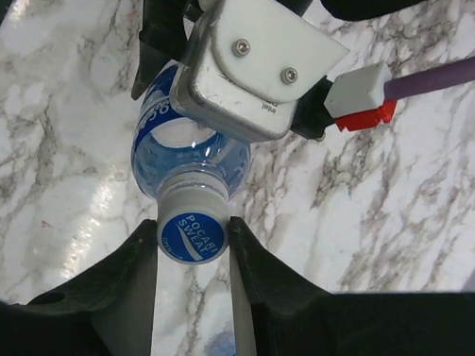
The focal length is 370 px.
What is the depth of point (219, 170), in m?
0.171
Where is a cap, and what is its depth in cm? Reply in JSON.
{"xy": [193, 219], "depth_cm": 13.6}
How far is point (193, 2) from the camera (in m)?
0.197
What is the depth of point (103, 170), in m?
0.372
